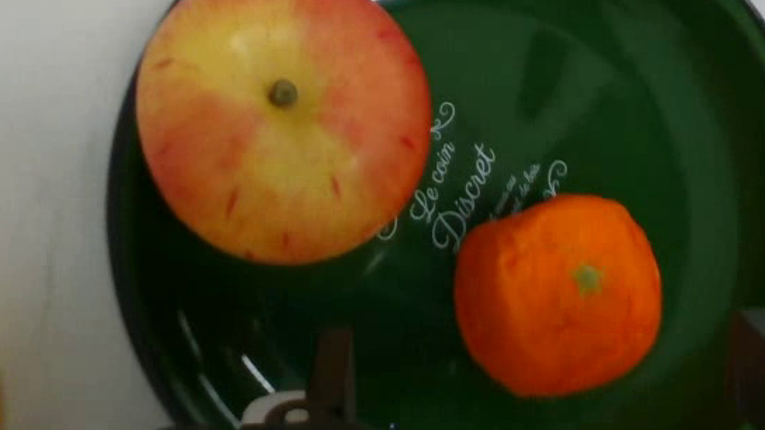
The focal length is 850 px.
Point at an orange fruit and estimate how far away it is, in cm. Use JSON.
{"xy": [557, 285], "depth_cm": 23.5}
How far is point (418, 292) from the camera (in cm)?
28.2
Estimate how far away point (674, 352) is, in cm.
27.9
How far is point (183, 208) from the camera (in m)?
0.223
